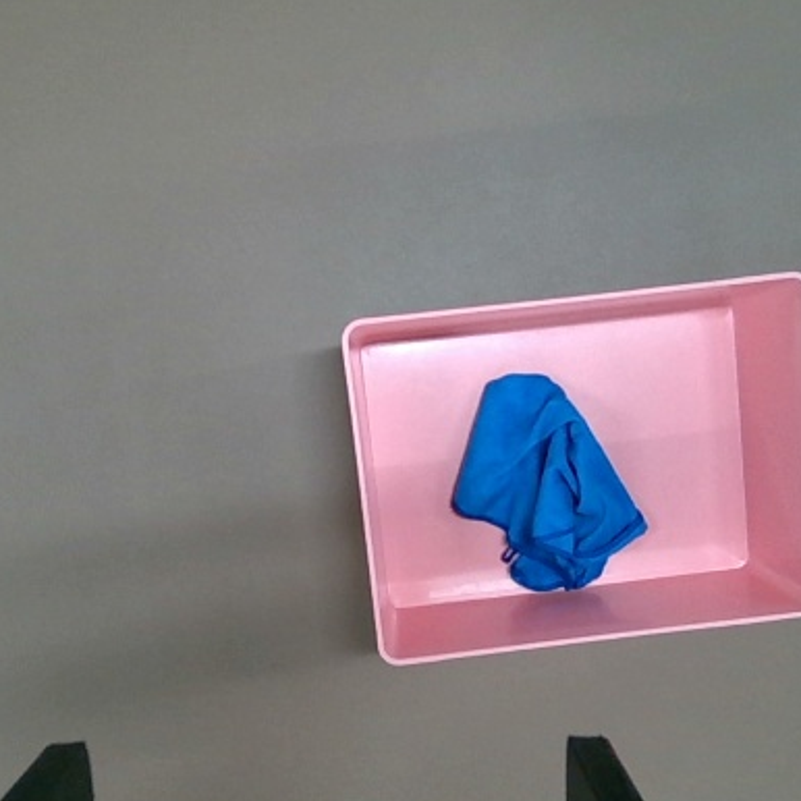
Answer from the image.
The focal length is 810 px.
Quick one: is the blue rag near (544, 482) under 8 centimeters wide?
No
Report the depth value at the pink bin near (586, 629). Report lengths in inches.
Approx. 22.7 inches
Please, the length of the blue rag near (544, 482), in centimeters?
Approx. 15.1 centimeters
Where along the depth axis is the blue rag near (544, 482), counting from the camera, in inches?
Approx. 23.6 inches
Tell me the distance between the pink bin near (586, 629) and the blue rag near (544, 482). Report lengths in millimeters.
Approx. 111 millimeters
